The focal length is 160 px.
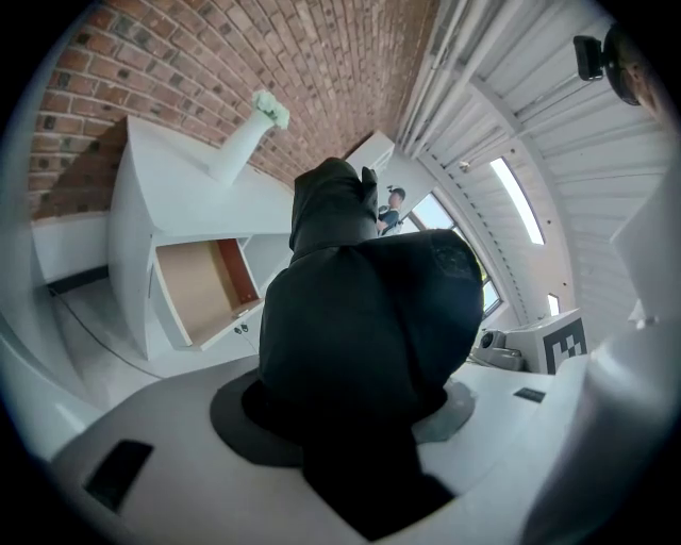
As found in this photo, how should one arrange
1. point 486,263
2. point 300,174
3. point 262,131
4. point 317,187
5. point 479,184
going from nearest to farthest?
1. point 317,187
2. point 262,131
3. point 300,174
4. point 479,184
5. point 486,263

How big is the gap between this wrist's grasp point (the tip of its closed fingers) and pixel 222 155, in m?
0.566

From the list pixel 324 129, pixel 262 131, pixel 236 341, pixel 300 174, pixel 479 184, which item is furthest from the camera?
pixel 479 184

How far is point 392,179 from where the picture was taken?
2.748 metres

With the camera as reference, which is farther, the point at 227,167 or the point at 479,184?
the point at 479,184

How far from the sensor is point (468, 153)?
171.5 cm

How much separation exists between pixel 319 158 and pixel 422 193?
2.280 meters

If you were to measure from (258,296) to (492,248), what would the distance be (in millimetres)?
4308

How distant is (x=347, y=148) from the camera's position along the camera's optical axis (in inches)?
63.31

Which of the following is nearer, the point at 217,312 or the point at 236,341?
the point at 217,312

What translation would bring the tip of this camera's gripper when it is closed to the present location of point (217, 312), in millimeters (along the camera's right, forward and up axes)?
(-414, 327, -84)

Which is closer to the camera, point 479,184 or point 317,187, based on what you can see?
point 317,187

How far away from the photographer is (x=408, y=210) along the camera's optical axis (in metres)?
2.888

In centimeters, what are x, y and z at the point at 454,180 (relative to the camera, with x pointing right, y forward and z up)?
(221.5, 254.6, 177.3)

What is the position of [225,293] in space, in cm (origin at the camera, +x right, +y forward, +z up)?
(-41.3, 48.9, -8.1)

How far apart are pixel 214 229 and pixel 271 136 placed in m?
0.931

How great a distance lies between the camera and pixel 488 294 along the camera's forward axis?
3320 millimetres

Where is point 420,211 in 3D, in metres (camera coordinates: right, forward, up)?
(1.655, 3.093, 1.247)

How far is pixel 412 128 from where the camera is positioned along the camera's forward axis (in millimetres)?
1871

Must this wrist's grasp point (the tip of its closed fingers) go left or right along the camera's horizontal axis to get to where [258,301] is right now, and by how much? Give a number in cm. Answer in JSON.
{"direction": "left", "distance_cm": 28.4}

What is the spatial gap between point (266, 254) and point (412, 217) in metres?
3.059

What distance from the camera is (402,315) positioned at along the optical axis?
7.6 centimetres

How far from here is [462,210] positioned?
8.852 ft

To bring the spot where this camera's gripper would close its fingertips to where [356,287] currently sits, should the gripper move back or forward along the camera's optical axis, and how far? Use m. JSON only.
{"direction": "back", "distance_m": 0.029}

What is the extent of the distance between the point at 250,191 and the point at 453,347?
2.359 ft

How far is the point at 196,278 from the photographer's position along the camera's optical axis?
15.56 inches
